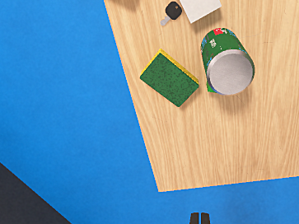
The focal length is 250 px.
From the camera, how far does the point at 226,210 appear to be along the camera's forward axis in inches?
25.85

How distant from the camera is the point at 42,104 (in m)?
0.54

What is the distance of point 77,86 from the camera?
1.668 feet

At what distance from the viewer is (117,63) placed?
18.75 inches

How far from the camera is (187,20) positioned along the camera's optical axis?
424mm

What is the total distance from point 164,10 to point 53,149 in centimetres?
37.6

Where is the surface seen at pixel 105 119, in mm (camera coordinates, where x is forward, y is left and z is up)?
(540, 87, -18)

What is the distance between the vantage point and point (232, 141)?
1.761 ft

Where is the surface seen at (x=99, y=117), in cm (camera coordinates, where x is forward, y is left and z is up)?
(53.8, 9.6, -1.3)

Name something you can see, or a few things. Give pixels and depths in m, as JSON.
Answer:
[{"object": "sponge", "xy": [169, 78], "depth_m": 0.446}, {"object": "can", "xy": [226, 62], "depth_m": 0.327}, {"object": "key", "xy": [171, 13], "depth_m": 0.418}]

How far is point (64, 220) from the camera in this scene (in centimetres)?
71.3

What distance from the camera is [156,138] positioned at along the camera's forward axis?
552 millimetres
